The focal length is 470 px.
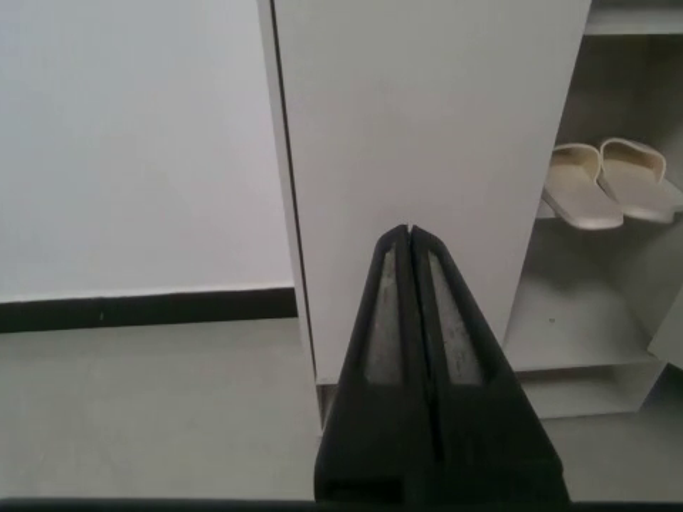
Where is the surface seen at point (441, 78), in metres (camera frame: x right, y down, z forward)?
(0.069, -0.120, 0.316)

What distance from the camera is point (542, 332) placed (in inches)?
22.09

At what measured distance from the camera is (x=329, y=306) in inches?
17.11

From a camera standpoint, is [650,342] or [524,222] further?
[650,342]

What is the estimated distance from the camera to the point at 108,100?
0.550 m

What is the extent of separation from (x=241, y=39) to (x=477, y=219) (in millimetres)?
325

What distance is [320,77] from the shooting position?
0.310m

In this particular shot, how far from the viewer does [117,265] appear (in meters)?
0.686

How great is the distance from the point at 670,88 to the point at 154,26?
0.557 metres

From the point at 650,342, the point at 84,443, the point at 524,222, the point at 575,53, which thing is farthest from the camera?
the point at 84,443

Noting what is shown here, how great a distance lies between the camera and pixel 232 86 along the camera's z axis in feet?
1.780

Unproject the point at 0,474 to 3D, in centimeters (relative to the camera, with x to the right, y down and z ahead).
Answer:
(-41.3, 26.6, 59.3)

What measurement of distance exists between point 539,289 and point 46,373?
0.703 m

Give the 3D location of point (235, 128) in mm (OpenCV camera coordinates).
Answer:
(-125, -152, 572)

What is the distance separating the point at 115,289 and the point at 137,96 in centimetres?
29.7

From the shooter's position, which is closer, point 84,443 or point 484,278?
point 484,278

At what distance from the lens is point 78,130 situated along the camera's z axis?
57.0 cm

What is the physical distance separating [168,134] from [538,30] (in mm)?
432

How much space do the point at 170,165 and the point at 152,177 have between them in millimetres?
29

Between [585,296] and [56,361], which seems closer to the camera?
[585,296]

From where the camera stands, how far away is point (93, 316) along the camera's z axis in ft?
2.386

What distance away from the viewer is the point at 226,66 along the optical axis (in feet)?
1.739

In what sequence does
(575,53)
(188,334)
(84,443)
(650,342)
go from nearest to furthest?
1. (575,53)
2. (650,342)
3. (84,443)
4. (188,334)
